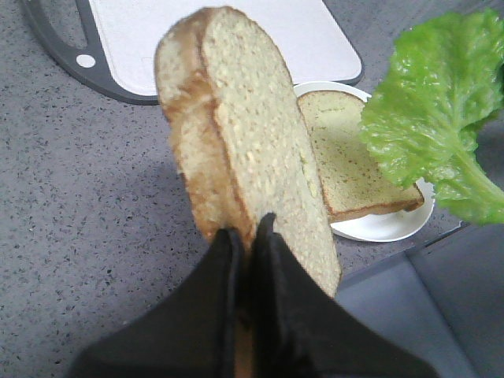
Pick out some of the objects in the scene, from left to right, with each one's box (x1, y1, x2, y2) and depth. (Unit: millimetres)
white cutting board: [89, 0, 362, 96], 477 mm
white plate: [295, 81, 435, 243], 365 mm

